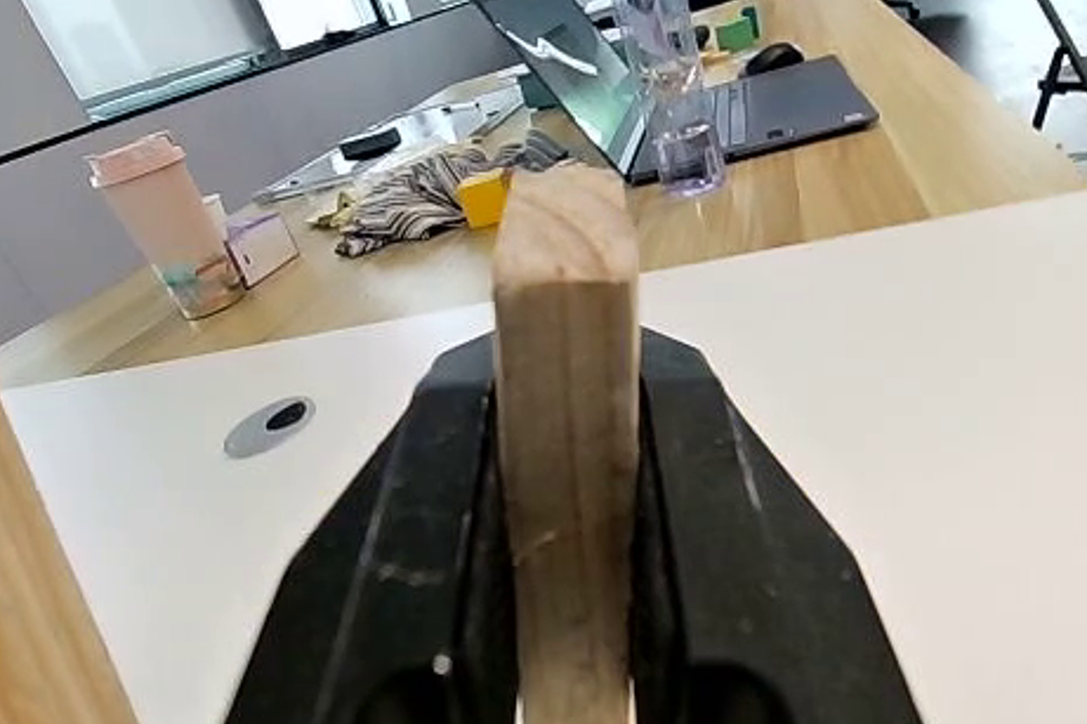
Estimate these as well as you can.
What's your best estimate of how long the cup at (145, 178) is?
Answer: Approx. 0.179 m.
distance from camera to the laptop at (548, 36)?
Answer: Approx. 0.793 m.
